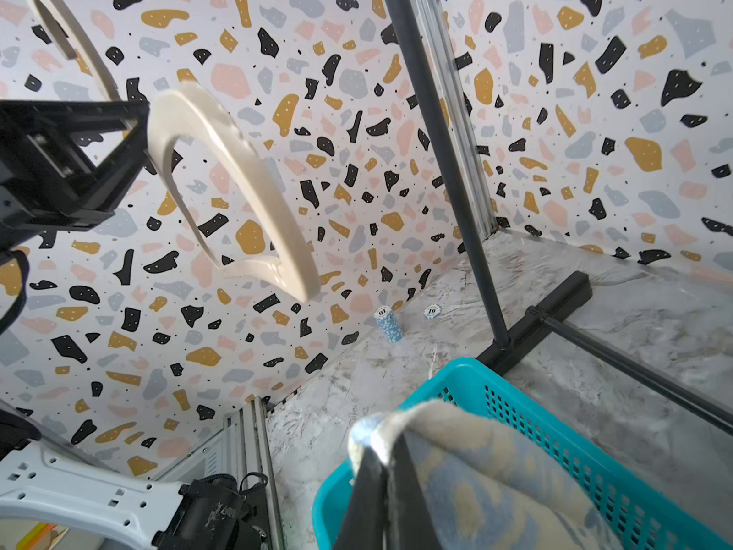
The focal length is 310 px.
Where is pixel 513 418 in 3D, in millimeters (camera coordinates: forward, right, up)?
(360, 178, -160)

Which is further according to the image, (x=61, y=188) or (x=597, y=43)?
(x=597, y=43)

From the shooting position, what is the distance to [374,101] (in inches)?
25.89

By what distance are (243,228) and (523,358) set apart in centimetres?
56.6

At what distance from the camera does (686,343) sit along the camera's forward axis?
0.39 metres

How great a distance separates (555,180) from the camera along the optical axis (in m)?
0.61

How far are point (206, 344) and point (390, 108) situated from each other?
0.61m

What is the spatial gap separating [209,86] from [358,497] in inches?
26.01

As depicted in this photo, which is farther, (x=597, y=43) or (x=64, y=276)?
(x=64, y=276)

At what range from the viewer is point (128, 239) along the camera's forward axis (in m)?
0.57

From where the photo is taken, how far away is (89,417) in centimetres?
62.7

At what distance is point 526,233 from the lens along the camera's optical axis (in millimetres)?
735

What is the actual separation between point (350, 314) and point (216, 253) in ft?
1.06

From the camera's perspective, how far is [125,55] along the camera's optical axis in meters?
0.51

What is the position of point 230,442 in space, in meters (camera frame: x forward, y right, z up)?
(0.666, -0.281, -0.326)

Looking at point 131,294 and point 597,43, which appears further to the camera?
point 131,294

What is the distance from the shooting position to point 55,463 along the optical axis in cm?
36.2
